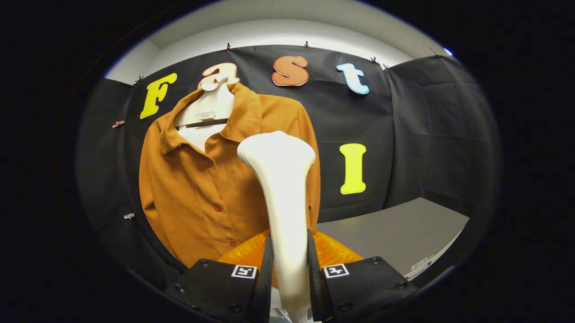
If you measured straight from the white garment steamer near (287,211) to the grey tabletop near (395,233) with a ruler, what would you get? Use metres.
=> I get 0.381m.
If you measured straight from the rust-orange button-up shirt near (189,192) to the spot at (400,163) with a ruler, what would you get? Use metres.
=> I get 1.100m.
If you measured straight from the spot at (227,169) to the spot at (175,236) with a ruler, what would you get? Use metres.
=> I get 0.243m.
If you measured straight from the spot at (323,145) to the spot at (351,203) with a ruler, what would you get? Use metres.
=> I get 0.443m.
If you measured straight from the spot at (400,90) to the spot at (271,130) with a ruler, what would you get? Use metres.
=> I get 1.115m.
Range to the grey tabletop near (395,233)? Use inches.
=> Somewhere near 11.4in.
